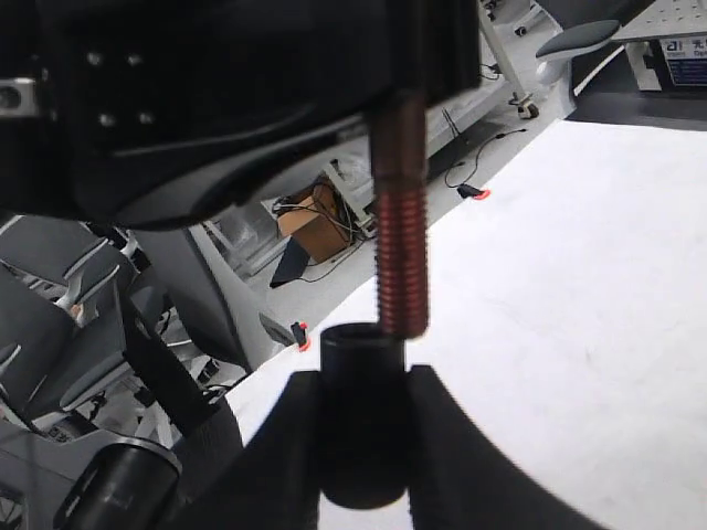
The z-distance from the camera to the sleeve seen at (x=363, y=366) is four inches.
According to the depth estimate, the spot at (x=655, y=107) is twenty-six inches from the camera.
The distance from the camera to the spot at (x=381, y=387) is four inches.
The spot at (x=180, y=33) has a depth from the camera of four inches.
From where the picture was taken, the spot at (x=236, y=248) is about one hundred inches away.
